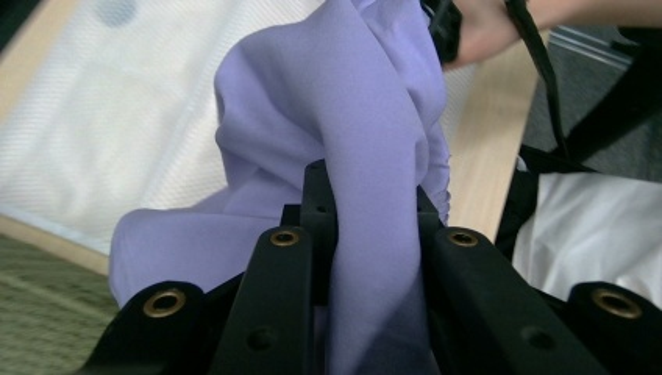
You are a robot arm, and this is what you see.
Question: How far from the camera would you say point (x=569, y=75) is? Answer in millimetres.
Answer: 1179mm

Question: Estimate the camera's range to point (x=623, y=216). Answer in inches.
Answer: 14.8in

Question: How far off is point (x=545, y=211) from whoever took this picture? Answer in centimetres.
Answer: 40.0cm

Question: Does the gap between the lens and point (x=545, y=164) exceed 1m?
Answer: No

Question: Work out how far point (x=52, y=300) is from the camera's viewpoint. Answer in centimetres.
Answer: 32.6cm

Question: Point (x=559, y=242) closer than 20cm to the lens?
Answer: No

